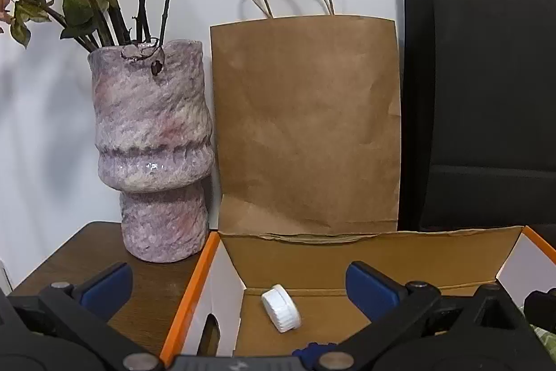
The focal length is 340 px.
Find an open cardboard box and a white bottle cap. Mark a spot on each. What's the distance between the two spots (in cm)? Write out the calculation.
Open cardboard box: at (376, 255), depth ~ 29.2 cm
White bottle cap: at (281, 307), depth ~ 26.5 cm
Offset in the image plane ~ 10.1 cm
Depth offset = 29.2 - 26.5 = 2.7 cm
Distance = sqrt(offset in the image plane**2 + depth offset**2) = sqrt(10.1**2 + 2.7**2) = 10.5 cm
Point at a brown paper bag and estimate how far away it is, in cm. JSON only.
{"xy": [309, 125], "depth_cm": 34.0}
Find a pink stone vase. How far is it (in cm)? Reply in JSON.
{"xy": [152, 152], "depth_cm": 32.0}
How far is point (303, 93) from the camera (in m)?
0.335
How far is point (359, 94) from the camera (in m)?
0.321
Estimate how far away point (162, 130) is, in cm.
31.5
